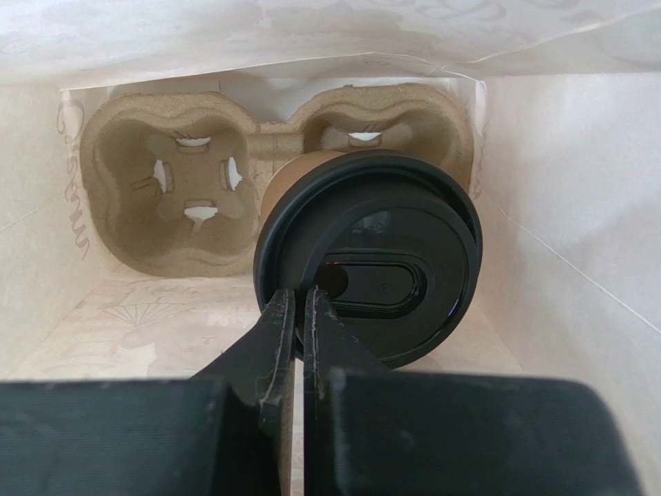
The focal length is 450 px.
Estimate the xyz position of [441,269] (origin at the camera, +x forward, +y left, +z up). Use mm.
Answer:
(159, -38, -8)

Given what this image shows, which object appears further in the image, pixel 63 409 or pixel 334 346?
pixel 334 346

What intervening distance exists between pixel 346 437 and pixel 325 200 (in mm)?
123

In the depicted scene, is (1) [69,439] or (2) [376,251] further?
(2) [376,251]

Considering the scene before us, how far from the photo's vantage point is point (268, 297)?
0.16 metres

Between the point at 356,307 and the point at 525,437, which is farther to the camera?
the point at 356,307

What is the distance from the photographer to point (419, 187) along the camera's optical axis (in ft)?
0.50

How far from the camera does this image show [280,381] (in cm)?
7.4

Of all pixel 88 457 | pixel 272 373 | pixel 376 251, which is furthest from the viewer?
pixel 376 251

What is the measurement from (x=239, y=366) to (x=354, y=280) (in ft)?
0.27

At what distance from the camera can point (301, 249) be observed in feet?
0.48

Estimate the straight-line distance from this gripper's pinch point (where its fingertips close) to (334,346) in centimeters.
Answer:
5.8

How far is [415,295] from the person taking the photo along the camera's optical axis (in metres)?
0.16

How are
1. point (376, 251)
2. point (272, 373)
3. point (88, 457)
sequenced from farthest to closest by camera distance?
point (376, 251) → point (272, 373) → point (88, 457)

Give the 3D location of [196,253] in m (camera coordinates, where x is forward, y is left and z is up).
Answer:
(0.320, 0.099, -0.004)

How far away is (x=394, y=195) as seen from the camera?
0.15 m

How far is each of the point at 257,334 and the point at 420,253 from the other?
75 mm

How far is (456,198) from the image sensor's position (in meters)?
0.16

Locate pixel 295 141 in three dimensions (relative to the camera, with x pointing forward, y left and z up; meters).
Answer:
(0.277, 0.023, 0.067)

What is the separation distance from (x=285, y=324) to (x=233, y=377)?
3.1 centimetres

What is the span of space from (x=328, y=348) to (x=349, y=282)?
67 mm

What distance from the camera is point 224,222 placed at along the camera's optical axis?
324 mm

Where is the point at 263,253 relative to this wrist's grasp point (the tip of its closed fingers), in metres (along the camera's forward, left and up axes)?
(0.005, 0.012, 0.015)

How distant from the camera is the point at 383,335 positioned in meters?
0.16
